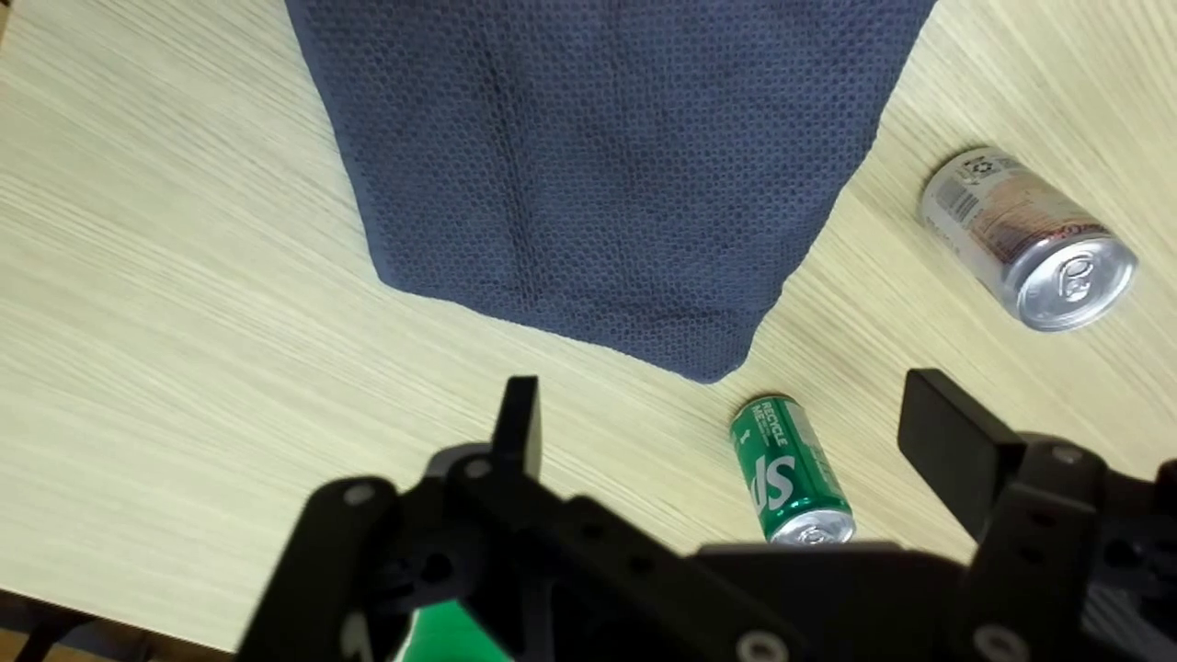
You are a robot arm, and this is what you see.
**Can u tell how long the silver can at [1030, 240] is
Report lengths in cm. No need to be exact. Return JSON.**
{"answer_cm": 11}

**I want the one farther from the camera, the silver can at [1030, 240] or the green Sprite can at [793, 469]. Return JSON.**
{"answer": "green Sprite can"}

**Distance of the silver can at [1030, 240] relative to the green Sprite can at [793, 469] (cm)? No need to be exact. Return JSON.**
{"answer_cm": 19}

